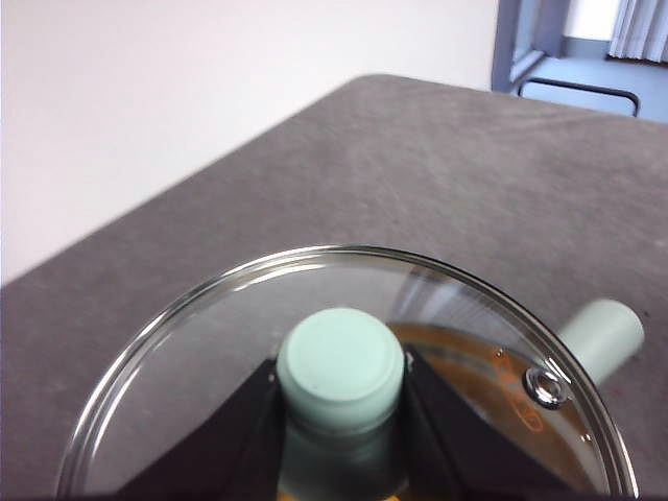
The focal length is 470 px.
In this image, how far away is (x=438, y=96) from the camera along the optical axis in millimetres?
763

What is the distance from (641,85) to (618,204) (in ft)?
8.672

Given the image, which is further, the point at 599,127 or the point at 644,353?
the point at 599,127

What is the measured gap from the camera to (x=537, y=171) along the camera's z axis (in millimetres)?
576

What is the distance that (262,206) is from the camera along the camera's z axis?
562 mm

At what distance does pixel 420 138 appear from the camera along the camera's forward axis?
66.1 cm

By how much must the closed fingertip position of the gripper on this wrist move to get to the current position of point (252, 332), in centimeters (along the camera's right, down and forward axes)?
(-3.4, 0.0, 4.9)

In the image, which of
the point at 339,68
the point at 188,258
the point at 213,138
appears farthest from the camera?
the point at 339,68

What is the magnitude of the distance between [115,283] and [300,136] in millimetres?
340

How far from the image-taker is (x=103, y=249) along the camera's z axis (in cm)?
51.6

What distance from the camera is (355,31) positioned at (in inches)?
31.90

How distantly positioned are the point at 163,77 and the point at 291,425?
540 mm

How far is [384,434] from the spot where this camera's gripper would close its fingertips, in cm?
2.3

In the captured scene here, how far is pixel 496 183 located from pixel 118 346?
17.17 inches

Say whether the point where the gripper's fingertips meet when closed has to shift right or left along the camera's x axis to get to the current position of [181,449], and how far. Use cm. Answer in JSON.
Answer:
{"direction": "left", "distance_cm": 2.7}

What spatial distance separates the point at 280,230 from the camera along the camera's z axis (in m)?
0.523

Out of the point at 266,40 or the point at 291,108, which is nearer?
the point at 266,40

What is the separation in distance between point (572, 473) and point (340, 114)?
668 millimetres

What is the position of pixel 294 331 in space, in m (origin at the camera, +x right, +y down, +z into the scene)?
(-0.011, 0.019, 0.112)

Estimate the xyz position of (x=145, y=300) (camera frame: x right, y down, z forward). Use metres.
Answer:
(-0.186, 0.047, 0.451)

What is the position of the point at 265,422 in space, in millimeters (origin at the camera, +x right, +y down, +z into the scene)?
(-14, 32, 88)

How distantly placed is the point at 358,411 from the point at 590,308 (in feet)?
0.663

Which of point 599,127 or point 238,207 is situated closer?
point 238,207

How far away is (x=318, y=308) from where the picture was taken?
0.176m

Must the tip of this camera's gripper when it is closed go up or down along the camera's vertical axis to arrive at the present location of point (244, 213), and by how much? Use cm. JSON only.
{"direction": "up", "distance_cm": 7.4}

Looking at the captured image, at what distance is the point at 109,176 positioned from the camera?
0.537 m

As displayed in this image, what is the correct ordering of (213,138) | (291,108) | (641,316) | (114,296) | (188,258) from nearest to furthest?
(641,316) < (114,296) < (188,258) < (213,138) < (291,108)
